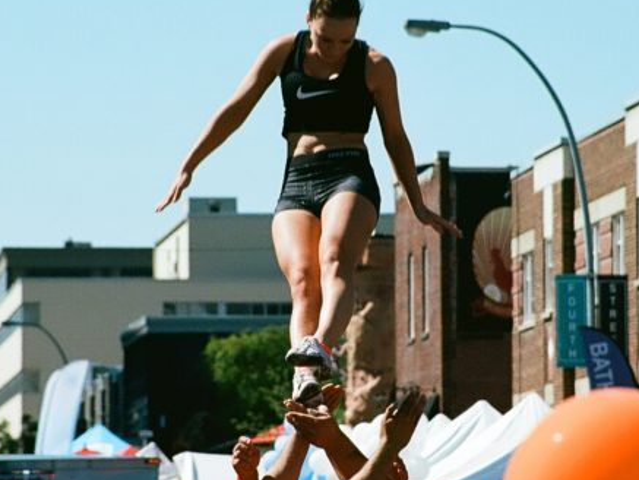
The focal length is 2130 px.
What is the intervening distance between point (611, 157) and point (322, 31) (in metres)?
33.9

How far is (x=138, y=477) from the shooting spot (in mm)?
21257

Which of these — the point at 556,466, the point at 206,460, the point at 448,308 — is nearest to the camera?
the point at 556,466

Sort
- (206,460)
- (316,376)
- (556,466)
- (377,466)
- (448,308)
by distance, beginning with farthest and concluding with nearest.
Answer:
1. (448,308)
2. (206,460)
3. (316,376)
4. (377,466)
5. (556,466)

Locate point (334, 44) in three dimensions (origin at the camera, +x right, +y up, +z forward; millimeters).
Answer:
(52, 694, 7589)

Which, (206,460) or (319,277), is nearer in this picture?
(319,277)

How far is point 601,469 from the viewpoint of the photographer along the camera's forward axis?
410cm

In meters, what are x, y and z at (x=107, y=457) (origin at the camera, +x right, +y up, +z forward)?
(-2.08, -2.13, 21.03)

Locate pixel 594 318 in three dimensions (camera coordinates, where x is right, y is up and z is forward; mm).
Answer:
(3246, -924, 25138)

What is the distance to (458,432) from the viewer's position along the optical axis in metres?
24.1

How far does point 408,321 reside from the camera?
6040 centimetres

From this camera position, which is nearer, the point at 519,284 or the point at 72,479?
the point at 72,479

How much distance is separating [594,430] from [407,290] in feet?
184

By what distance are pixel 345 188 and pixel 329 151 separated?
165 mm

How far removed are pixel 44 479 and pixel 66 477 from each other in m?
0.33

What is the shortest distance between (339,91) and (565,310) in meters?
21.3

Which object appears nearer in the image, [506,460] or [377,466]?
[377,466]

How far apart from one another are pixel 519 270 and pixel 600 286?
68.5 feet

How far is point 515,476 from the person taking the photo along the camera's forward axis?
167 inches

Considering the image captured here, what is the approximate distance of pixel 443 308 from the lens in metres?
56.0

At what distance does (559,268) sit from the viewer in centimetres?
4521

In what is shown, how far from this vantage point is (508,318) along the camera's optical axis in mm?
55409

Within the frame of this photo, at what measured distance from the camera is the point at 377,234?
76097mm
